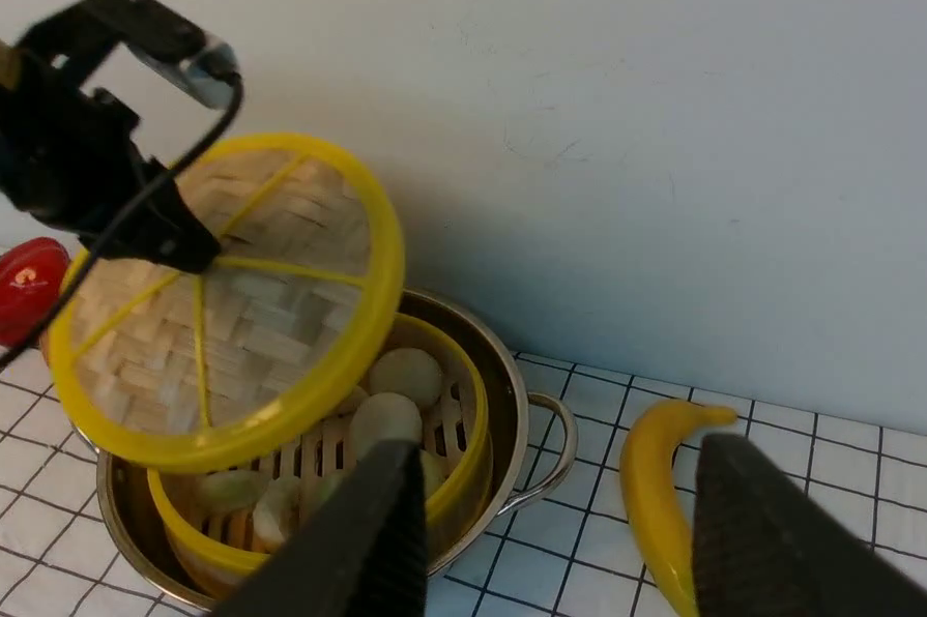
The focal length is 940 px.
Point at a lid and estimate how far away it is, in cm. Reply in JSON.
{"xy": [204, 361], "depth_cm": 53.1}
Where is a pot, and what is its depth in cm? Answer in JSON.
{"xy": [131, 515], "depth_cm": 60.0}
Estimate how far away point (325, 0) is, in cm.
61.6
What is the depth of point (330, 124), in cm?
68.3
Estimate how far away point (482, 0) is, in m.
0.584
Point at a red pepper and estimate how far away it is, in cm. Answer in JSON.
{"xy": [16, 292], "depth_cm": 76.3}
